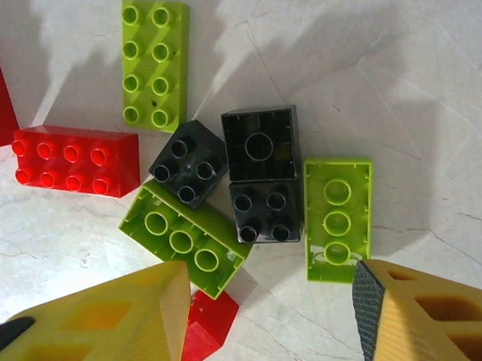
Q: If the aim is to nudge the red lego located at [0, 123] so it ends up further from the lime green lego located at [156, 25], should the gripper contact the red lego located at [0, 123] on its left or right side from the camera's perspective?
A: right
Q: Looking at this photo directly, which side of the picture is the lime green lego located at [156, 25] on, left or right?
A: left
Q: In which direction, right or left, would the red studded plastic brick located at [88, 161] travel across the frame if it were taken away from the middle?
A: left
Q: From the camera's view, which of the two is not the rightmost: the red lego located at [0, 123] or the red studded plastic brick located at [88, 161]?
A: the red lego
